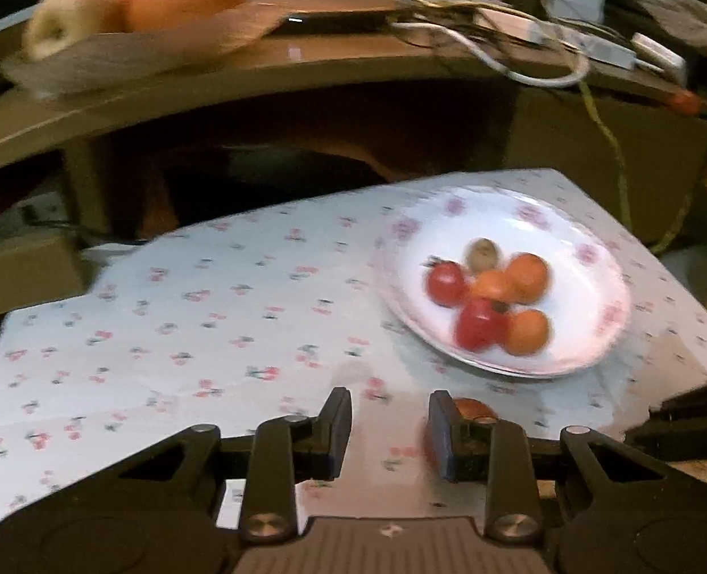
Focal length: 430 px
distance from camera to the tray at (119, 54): 20 cm
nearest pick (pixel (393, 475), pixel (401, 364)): pixel (393, 475)
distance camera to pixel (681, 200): 56 cm
